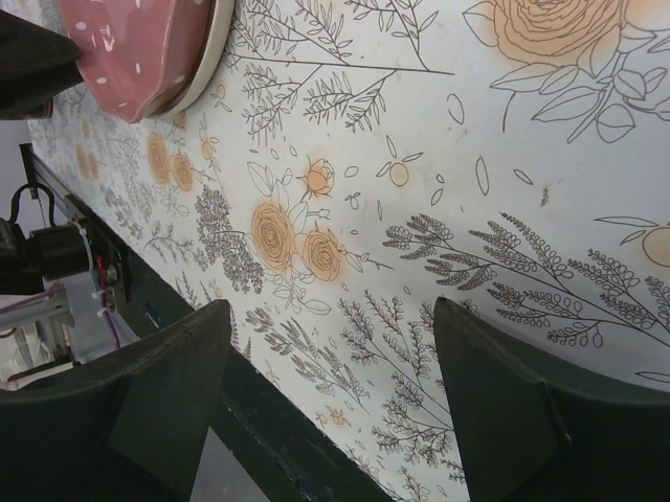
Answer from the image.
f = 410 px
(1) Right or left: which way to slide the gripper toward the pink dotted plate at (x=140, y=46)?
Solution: Left
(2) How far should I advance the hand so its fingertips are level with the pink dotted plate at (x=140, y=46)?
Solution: 17.7cm
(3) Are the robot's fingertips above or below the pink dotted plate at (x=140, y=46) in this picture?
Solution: Below
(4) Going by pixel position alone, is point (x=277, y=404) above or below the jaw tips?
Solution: Below
